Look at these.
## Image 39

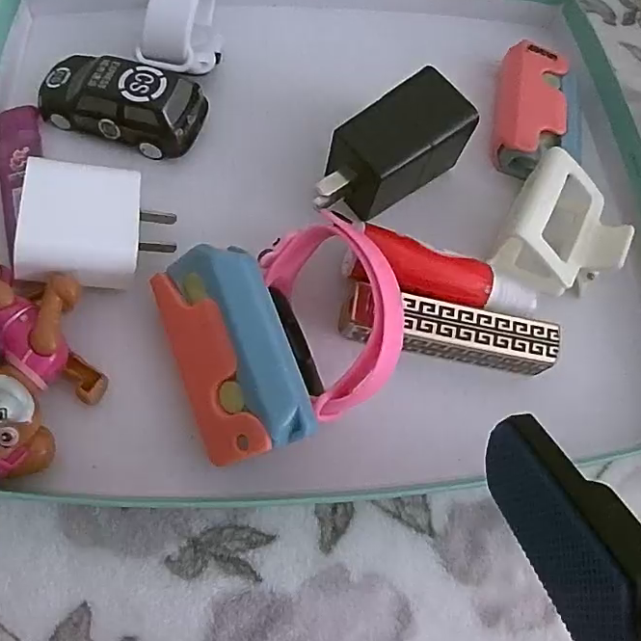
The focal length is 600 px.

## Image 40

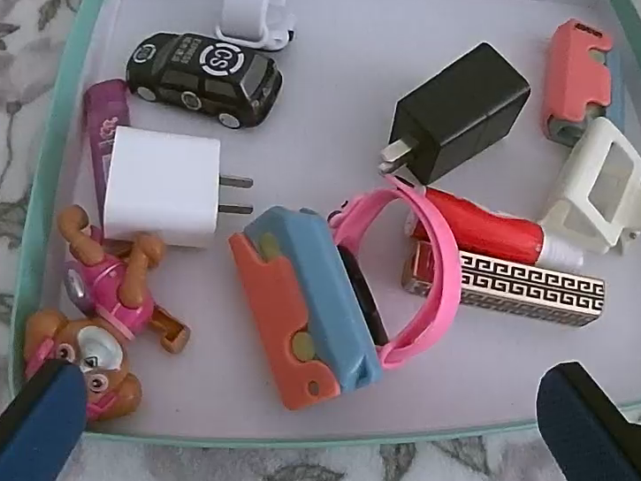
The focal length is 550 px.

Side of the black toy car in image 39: left.
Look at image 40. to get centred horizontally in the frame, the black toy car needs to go right.
